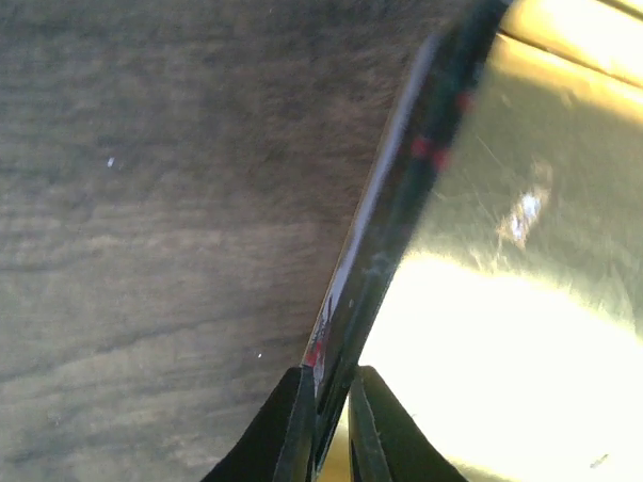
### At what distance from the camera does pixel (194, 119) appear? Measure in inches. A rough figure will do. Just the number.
5

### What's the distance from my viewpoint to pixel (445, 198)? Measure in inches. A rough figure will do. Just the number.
5

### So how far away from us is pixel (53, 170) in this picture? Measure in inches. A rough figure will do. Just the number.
5

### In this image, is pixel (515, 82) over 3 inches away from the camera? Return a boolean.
True

